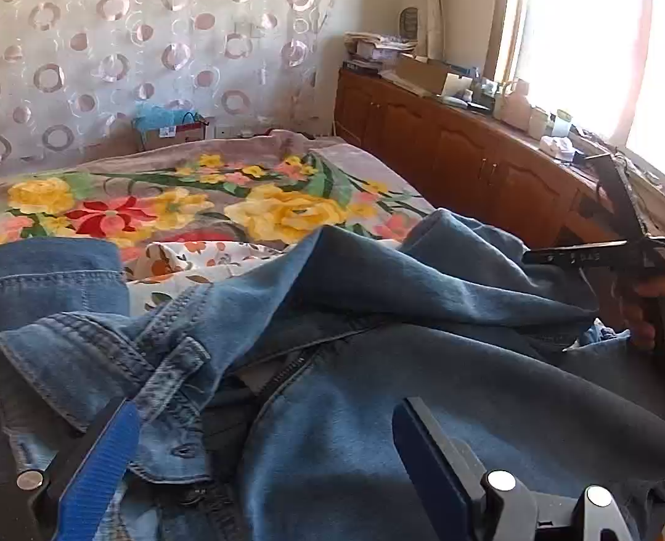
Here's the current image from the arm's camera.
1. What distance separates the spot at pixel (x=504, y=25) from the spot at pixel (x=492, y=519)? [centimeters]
~209.1 centimeters
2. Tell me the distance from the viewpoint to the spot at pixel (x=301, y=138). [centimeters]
~135.2 centimeters
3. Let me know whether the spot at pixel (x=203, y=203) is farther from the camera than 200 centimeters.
No
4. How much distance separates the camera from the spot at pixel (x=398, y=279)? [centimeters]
~22.1 centimeters
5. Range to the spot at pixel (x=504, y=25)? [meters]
~1.471 meters
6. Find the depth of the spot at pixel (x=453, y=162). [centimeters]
~156.3 centimeters
